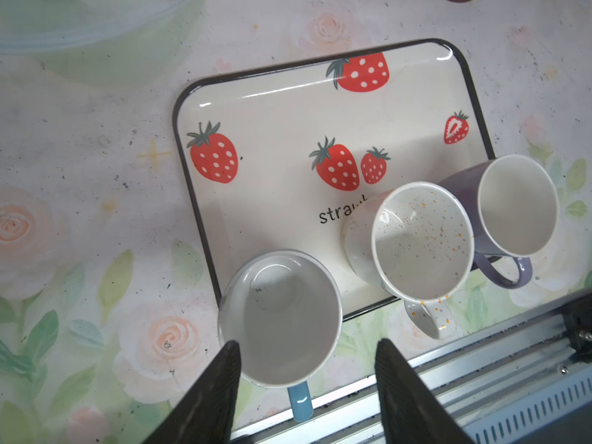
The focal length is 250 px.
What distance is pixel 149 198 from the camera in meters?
0.264

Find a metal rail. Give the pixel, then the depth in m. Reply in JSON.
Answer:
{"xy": [482, 369], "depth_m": 0.300}

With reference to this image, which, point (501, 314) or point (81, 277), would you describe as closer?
point (81, 277)

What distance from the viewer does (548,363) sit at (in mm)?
305

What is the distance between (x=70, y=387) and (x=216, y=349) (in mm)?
131

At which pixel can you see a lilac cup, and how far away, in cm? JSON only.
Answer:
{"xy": [513, 208], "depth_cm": 24.7}

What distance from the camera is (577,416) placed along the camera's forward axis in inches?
12.10

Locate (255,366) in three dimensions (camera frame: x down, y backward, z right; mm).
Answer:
(91, -173, -27)

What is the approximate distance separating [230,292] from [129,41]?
28.0cm

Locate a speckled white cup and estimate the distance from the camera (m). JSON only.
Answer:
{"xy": [420, 239], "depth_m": 0.258}

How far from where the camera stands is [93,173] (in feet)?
0.853

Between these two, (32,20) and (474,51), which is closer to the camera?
(32,20)

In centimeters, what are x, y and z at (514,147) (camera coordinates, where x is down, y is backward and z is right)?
(-9.4, -31.9, 29.8)

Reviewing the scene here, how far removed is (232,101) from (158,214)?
13.6cm

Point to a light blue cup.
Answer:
(282,315)

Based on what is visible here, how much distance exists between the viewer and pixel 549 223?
21.9cm

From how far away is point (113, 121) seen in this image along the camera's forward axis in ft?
0.867

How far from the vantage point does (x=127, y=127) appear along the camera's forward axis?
0.266 metres

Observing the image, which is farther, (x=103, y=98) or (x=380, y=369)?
(x=103, y=98)

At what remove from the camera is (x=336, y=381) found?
0.276m

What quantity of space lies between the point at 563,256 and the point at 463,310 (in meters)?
0.168

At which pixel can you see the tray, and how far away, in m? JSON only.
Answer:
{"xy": [290, 115], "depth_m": 0.282}
